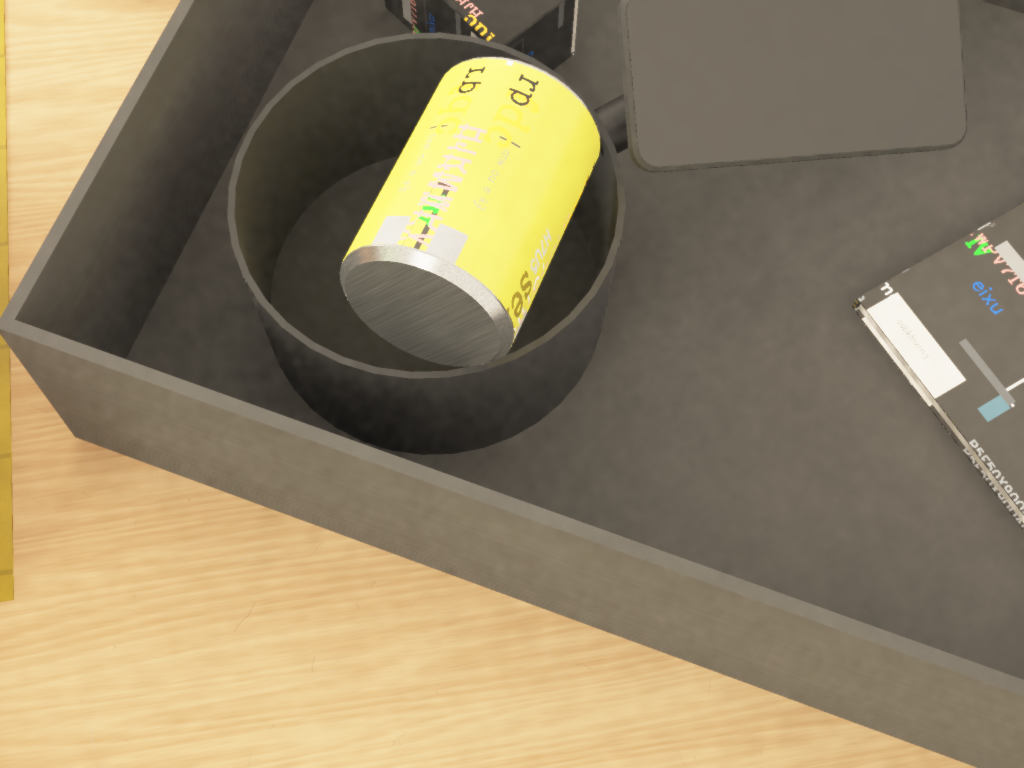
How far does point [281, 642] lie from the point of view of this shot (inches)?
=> approx. 25.8 inches
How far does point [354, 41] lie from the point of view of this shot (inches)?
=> approx. 30.6 inches
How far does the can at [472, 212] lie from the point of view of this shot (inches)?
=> approx. 22.1 inches
